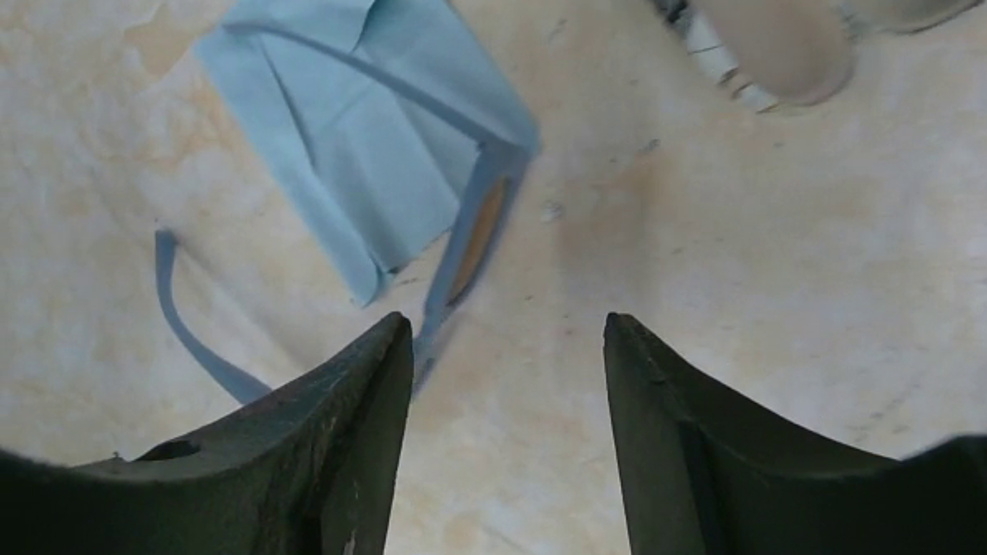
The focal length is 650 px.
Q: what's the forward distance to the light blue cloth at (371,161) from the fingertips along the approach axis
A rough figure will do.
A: 11 cm.
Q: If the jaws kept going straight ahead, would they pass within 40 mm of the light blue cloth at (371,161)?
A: Nope.
